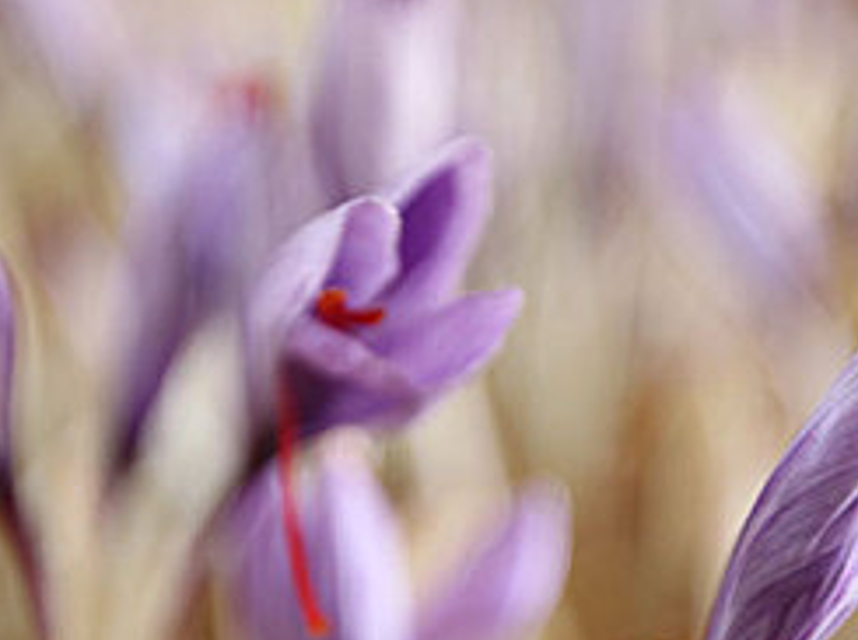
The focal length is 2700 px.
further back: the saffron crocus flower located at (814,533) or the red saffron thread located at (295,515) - The red saffron thread.
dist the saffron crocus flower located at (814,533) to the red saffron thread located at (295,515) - 0.064 m.
